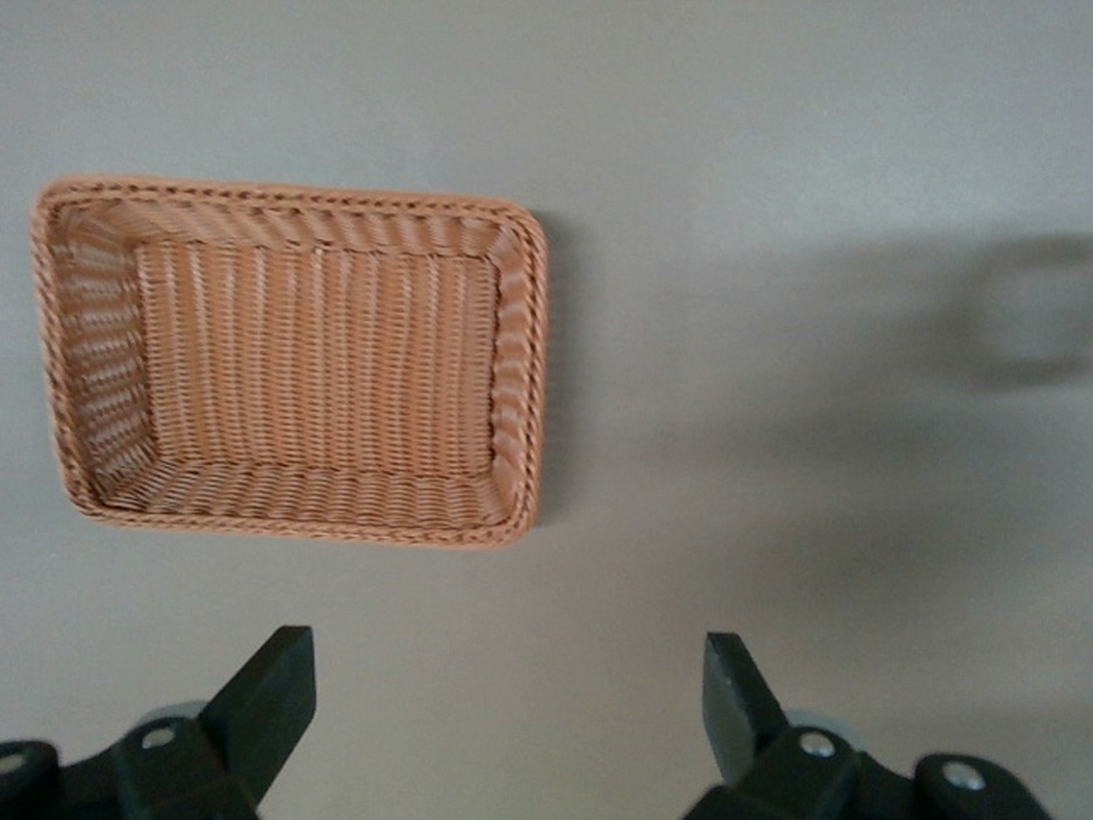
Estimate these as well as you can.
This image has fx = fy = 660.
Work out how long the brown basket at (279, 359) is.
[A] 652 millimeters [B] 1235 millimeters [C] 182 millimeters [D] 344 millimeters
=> D
